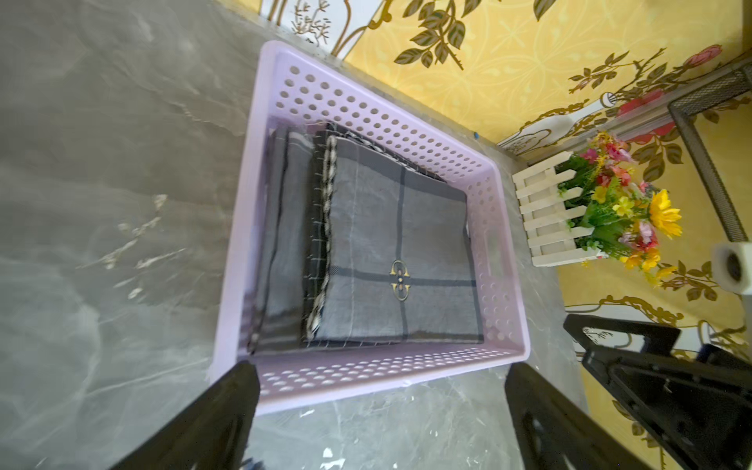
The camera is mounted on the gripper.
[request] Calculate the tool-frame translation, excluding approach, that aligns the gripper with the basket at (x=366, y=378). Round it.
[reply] 1 cm left, then 10 cm down
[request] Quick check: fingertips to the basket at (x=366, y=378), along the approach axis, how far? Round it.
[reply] 7 cm
